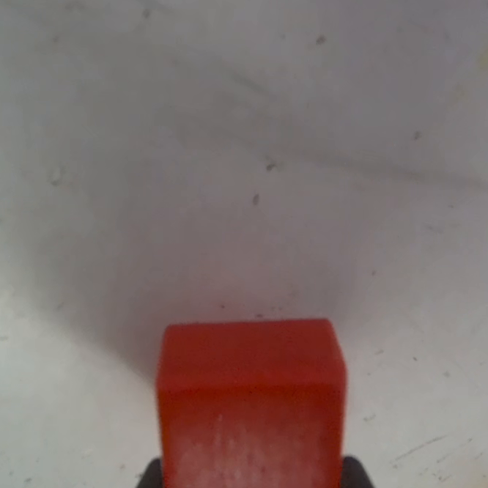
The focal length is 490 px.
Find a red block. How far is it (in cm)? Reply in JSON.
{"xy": [251, 383], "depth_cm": 7.4}
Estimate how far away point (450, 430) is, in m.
0.151
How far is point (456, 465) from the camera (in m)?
0.162
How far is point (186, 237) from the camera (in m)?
0.090
